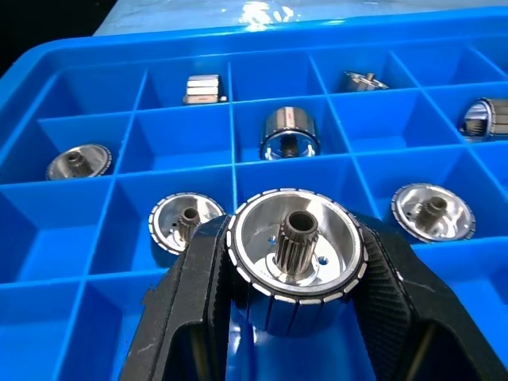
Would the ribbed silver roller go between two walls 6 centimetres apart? Yes
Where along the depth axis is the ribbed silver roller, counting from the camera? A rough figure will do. It's about 7 centimetres away.
